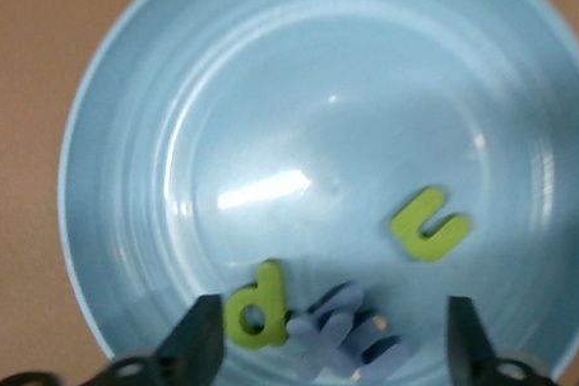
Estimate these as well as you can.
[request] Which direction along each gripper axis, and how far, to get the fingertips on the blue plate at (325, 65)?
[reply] left: 0.005 metres, up: 0.091 metres, forward: 0.042 metres
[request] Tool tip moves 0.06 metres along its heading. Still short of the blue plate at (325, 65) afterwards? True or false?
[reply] false
